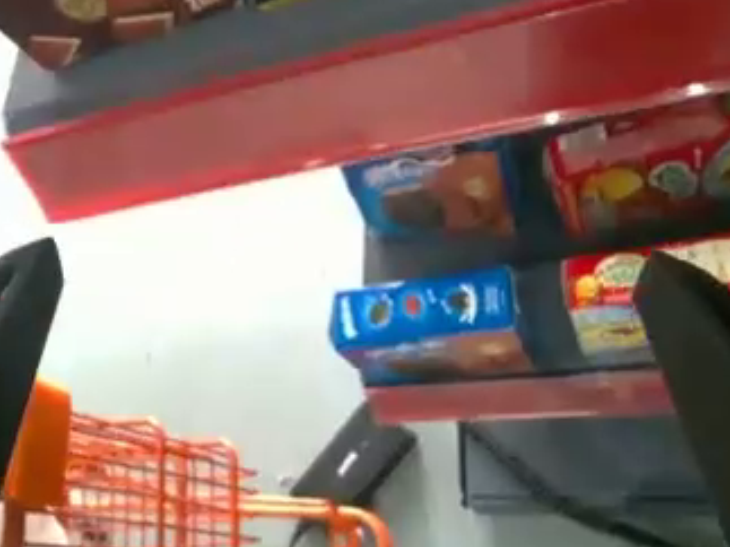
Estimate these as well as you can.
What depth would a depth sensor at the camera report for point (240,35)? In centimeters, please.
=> 26.1
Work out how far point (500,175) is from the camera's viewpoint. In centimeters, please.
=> 58.8
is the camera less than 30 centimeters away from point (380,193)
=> No.
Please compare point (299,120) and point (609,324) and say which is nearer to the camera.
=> point (299,120)
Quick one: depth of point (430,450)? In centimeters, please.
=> 109.1
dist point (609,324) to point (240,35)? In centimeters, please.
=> 36.0
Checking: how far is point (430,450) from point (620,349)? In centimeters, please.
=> 58.5
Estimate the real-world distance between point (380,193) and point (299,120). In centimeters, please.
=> 37.5
